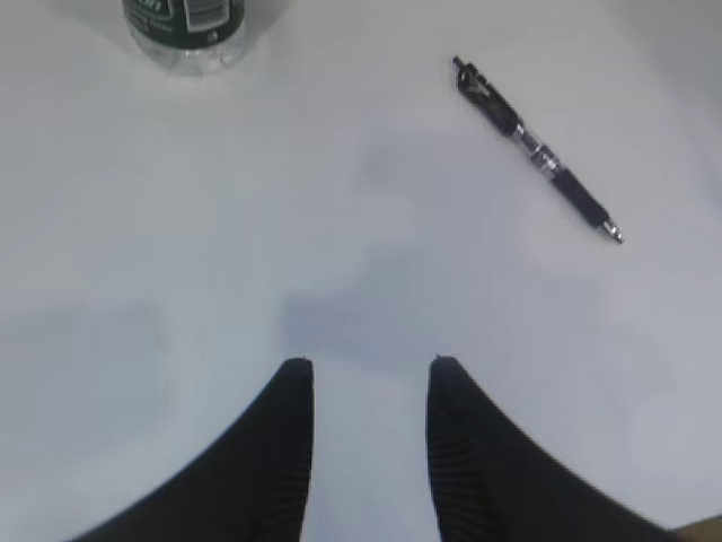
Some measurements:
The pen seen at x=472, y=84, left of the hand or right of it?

right

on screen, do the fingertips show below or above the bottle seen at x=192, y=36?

below

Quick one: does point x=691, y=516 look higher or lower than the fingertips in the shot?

lower

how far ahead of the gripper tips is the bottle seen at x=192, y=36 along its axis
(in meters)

0.185

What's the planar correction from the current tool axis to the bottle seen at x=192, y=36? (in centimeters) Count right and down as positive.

-8.5, -7.3

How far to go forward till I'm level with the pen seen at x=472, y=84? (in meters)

0.241

